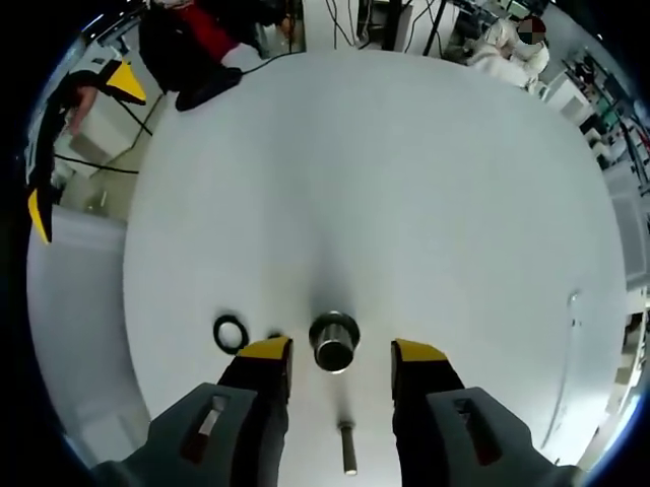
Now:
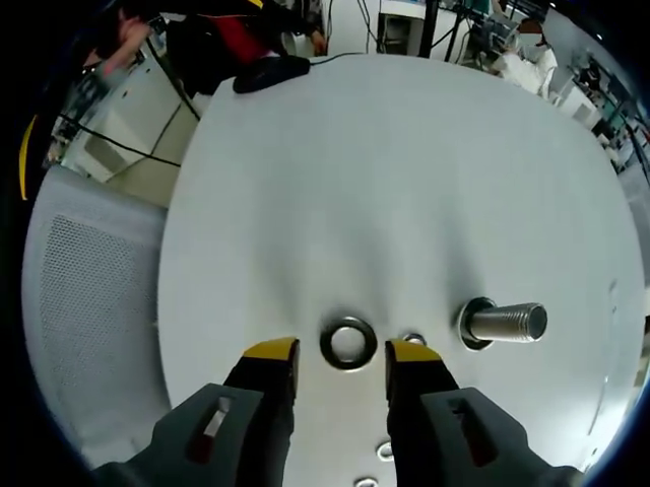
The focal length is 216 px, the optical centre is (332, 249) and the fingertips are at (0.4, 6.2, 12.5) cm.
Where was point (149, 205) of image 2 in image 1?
[110, 220]
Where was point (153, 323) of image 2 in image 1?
[123, 318]
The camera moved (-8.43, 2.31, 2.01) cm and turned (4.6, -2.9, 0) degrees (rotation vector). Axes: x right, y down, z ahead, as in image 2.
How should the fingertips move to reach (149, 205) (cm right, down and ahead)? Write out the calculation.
In image 1: (110, 220)
Lens distortion: large, but it has little effect on this depth
Corrected for the turn = (110, 220) rotated by (-4.6, 2.9, 0) degrees = (133, 238)
Shift in y = 238 - 205 = 33 px
Pixels from centre = 238 - 249 = -11 px
Depth = (focal length * move down - pixels from centre * move ahead) / shift = (216 * 2.31 - (-11) * 2.01) / 33 = (498.96 - (-22.11)) / 33 = 521.07 / 33 = 15.8 cm
Right of the camera: about -18.7 cm
Down from the camera: about -4.5 cm
Offset = (right, down, depth) - fingertips = (-18.7, -4.5, 15.8) - (0.4, 6.2, 12.5) = (-19.1, -10.7, 3.3) cm
Between the fingers? no
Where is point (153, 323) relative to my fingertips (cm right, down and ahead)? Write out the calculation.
In image 1: (123, 318)
Lens distortion: too large to triangulate
Depth by eye: about 14.0 cm
Right of the camera: about -16.6 cm
Down from the camera: about 6.9 cm
Offset = (right, down, depth) - fingertips = (-16.6, 6.9, 14.0) - (0.4, 6.2, 12.5) = (-17.0, 0.7, 1.5) cm
Between the fingers? no
